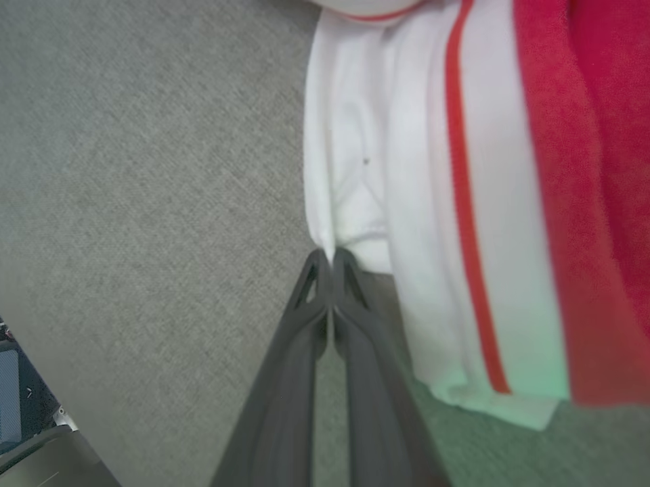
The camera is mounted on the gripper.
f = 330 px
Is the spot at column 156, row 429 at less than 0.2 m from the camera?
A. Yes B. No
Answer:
A.
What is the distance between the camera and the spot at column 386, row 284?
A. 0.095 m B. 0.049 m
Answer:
A.
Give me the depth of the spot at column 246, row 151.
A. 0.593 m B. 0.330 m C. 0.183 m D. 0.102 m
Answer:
D.
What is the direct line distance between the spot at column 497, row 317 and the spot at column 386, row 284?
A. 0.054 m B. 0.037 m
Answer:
B.
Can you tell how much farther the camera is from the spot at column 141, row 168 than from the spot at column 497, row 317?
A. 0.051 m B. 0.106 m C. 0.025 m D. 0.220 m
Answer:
A.
